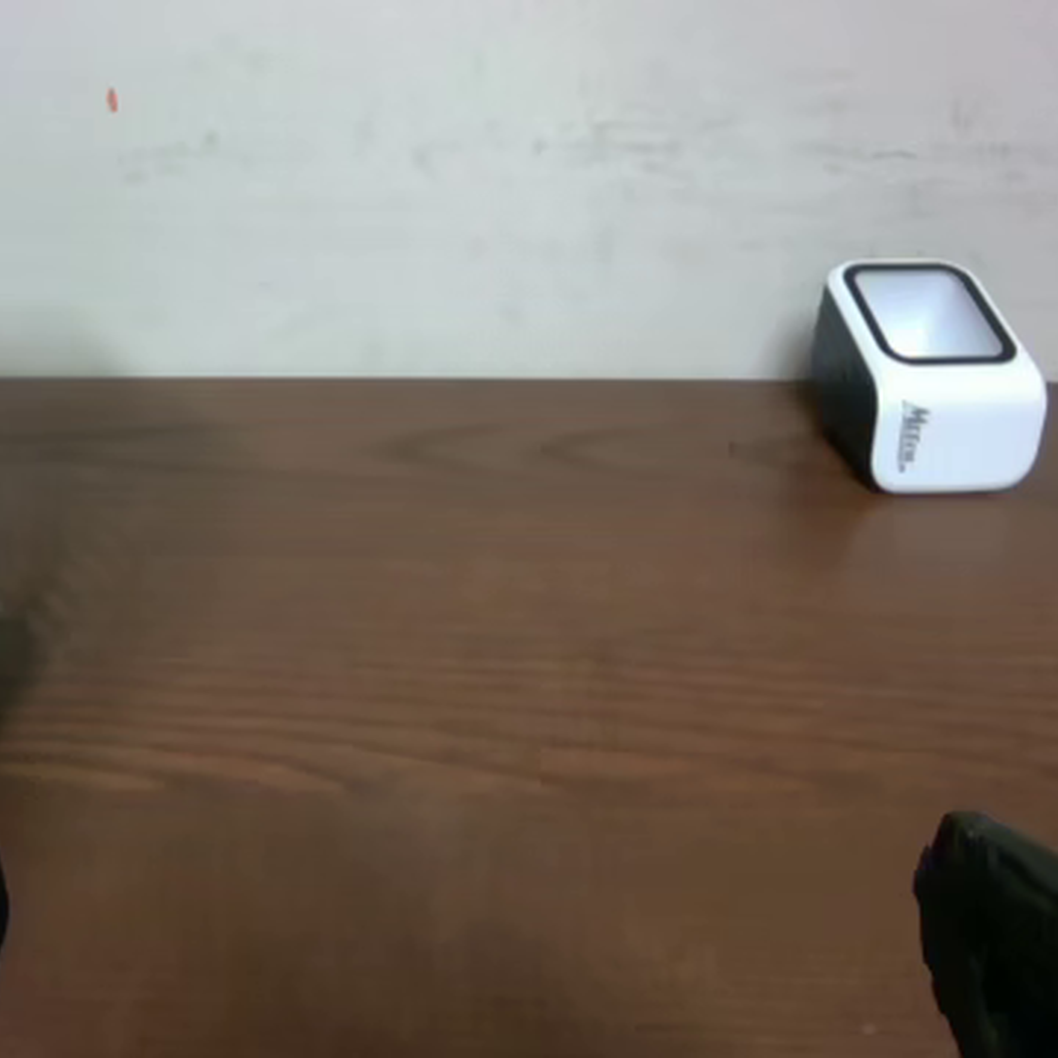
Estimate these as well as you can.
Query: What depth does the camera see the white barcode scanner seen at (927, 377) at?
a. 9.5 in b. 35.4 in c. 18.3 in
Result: c. 18.3 in
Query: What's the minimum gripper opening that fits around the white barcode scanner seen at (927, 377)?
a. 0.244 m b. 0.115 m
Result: b. 0.115 m
